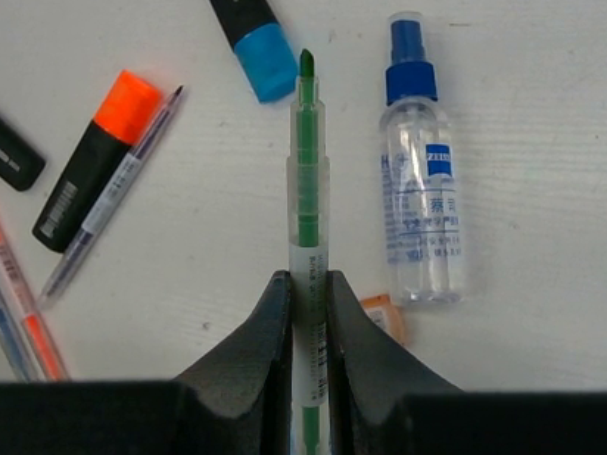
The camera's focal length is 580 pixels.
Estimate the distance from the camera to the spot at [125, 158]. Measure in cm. 30.8 centimeters
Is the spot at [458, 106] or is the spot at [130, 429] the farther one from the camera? the spot at [458, 106]
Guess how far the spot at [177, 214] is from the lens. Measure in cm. 30.6 centimeters
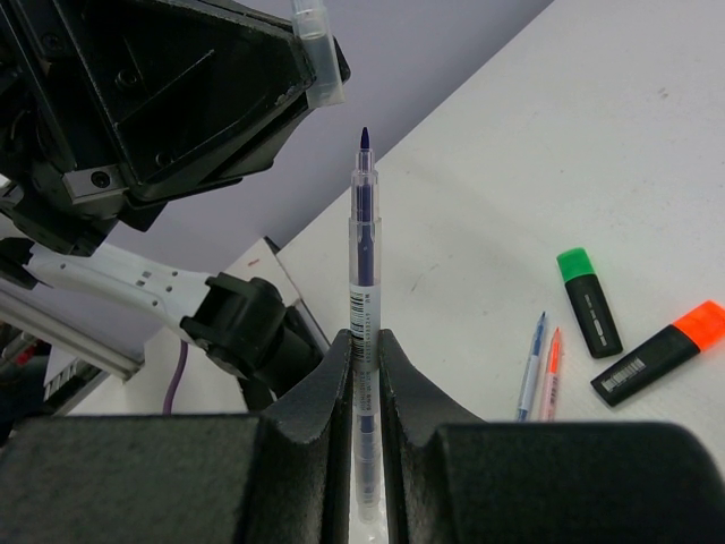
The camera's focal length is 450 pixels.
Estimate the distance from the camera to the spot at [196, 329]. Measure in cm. 40.0 centimeters
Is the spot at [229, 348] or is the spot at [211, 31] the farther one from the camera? the spot at [229, 348]
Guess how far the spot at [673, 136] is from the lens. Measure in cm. 43.9 centimeters
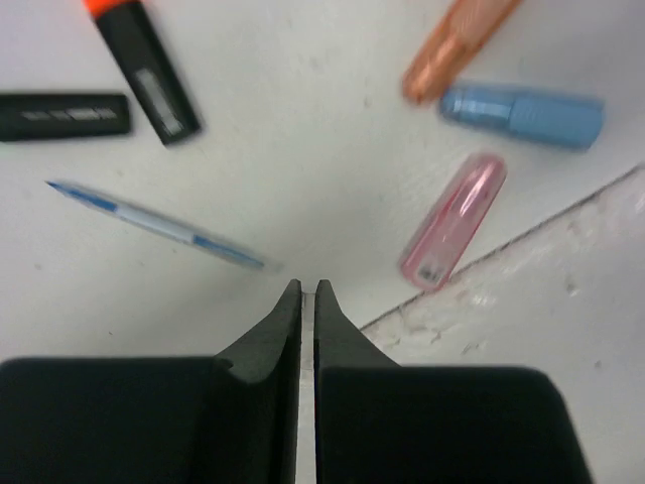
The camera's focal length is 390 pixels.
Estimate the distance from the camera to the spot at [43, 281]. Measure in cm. 26.2 centimeters
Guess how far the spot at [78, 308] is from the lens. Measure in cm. 26.5 centimeters
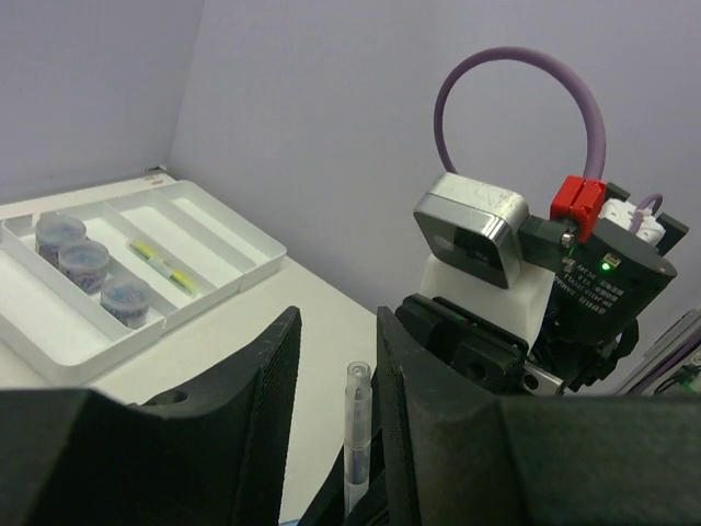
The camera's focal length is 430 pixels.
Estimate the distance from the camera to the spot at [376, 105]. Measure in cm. 76.1 centimeters
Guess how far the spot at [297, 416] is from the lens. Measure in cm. 57.3 centimeters
